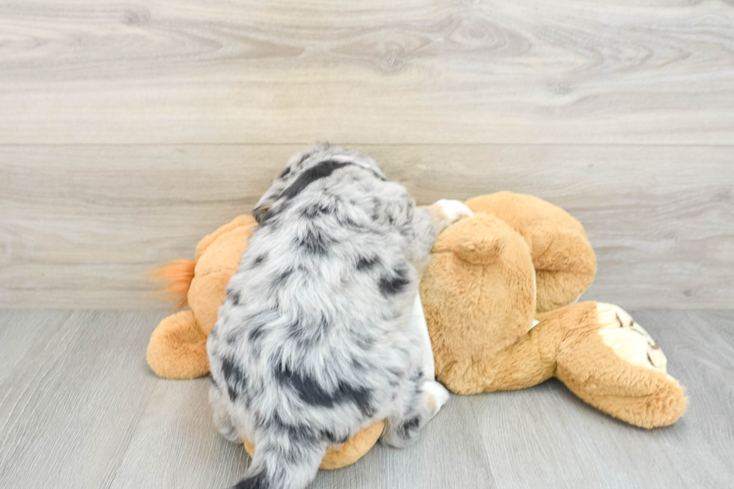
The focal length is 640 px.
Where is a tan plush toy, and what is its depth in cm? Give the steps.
Location: (469, 316)
Endpoints: (166, 290), (653, 342)
Apparent size = sqrt((653 - 166)^2 + (342 - 290)^2) = 490 px
True size ≈ 40.0 cm
Distance = focal length * true size / apparent size = 640 * 40.0 / 490 = 52.2 cm
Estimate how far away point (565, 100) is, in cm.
57.0
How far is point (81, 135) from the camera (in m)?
0.589
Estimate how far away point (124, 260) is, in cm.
63.7
